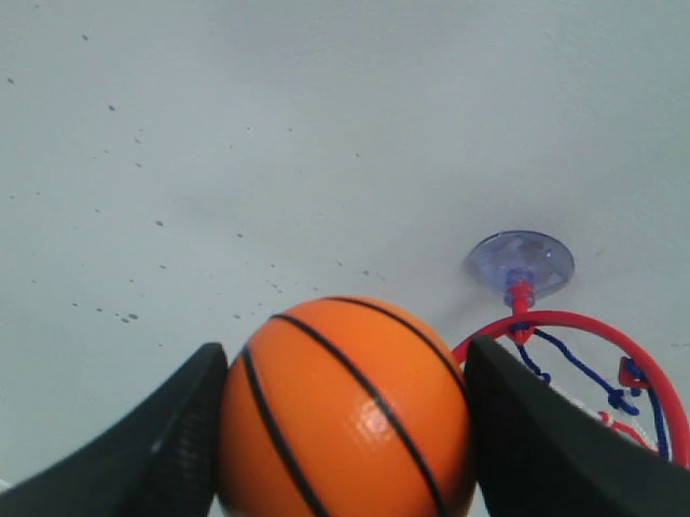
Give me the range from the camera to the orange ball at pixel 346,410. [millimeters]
around 98 millimeters

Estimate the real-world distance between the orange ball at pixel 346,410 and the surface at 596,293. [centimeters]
around 15.3 centimeters

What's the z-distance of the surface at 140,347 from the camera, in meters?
around 0.325 meters

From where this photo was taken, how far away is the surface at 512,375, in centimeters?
around 9.7 centimeters

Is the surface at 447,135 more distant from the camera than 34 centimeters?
no

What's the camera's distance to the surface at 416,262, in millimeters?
around 224 millimeters

